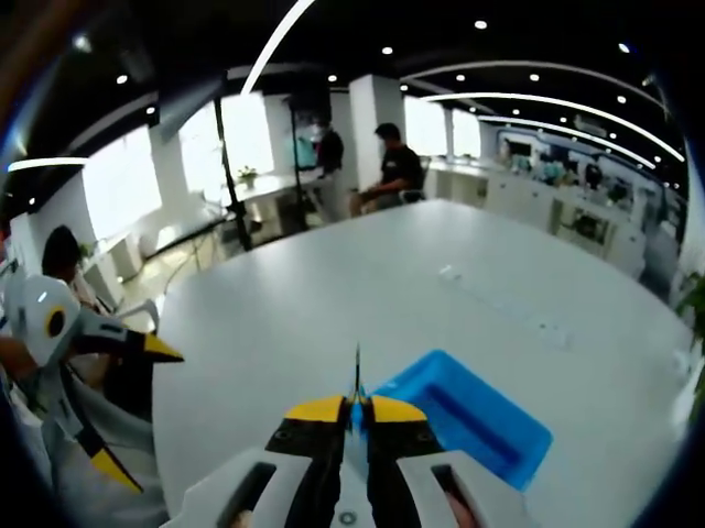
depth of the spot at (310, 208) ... 2.087 meters.
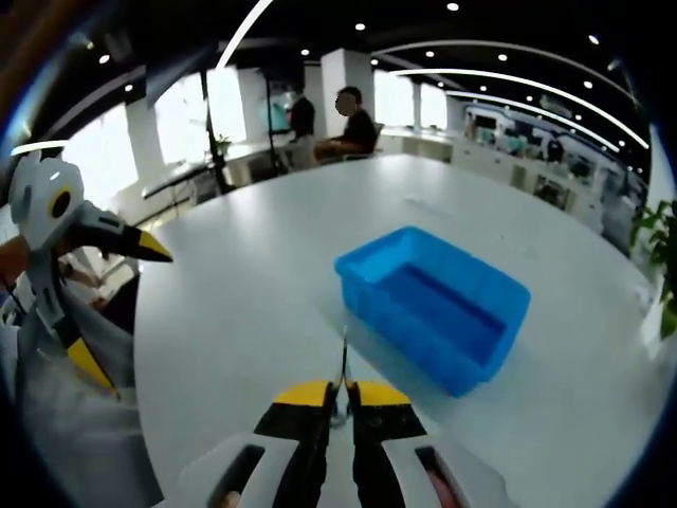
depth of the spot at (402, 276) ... 0.272 meters.
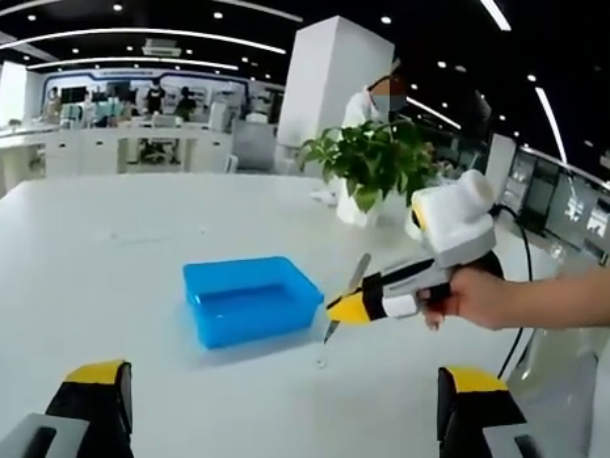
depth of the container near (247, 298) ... 0.409 meters.
